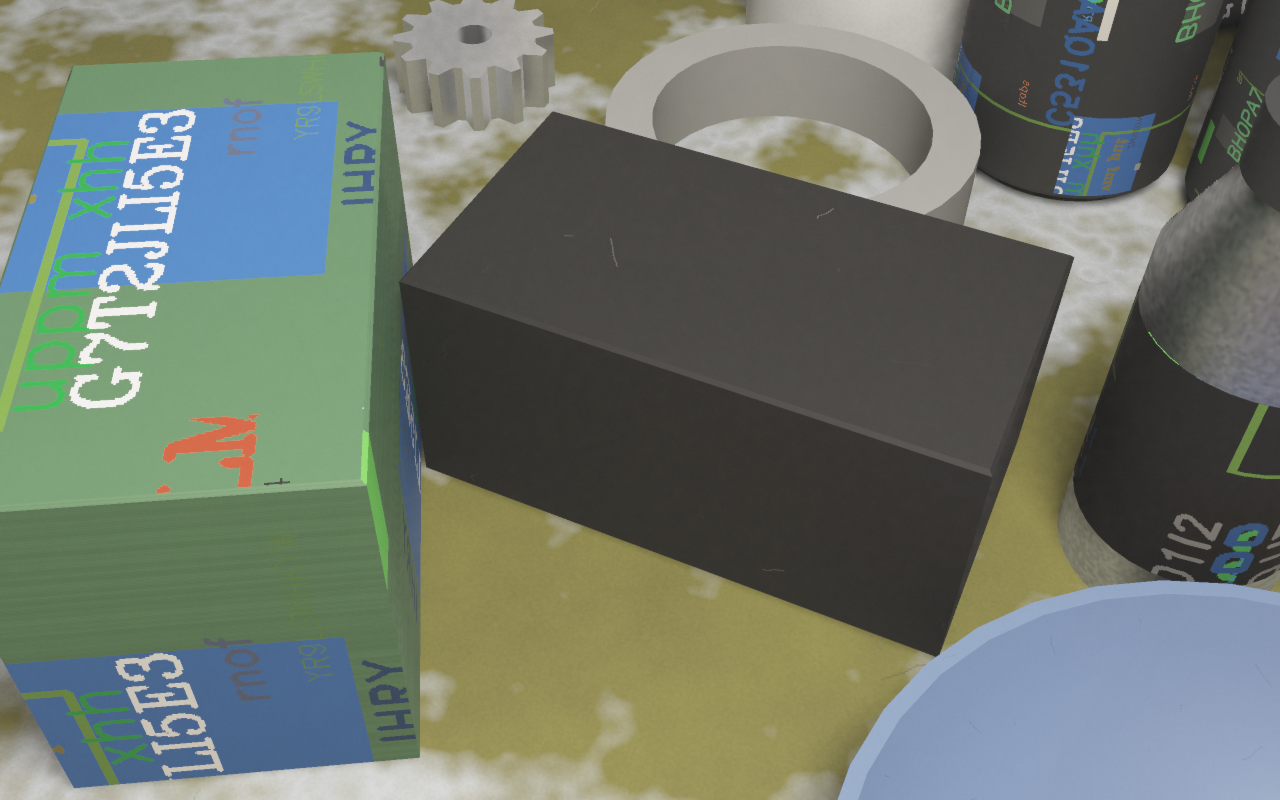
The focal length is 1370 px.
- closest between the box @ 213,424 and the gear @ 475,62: the box
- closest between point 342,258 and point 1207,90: point 342,258
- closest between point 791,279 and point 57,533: point 57,533
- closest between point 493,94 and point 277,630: point 277,630
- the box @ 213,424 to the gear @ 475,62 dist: 215 mm
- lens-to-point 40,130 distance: 406 mm
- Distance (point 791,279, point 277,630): 119 mm
